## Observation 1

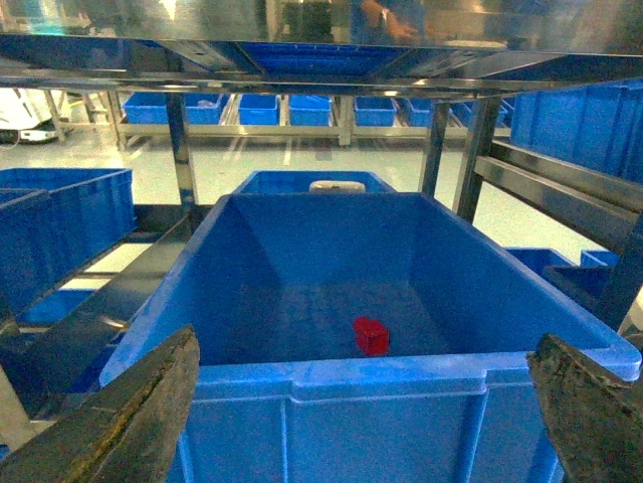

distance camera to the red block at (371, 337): 53.4 centimetres
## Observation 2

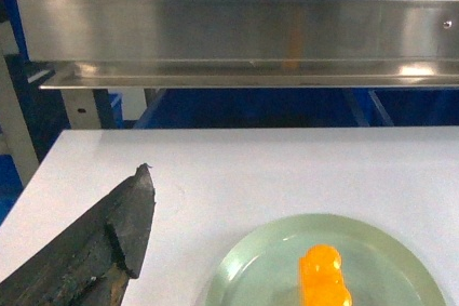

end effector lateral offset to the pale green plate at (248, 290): 4.1 centimetres left
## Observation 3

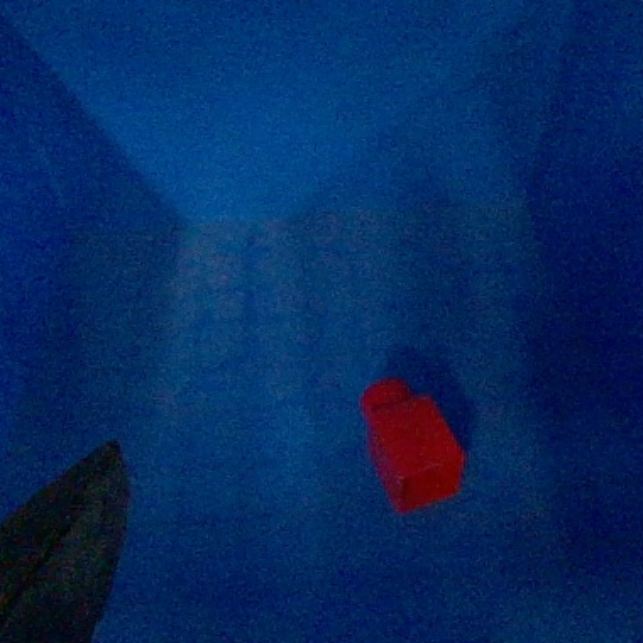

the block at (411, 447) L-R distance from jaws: 1.6 centimetres right
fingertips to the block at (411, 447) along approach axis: 15.5 centimetres
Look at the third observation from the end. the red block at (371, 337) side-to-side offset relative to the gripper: 4.1 centimetres right
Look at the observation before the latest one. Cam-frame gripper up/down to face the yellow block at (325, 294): Down
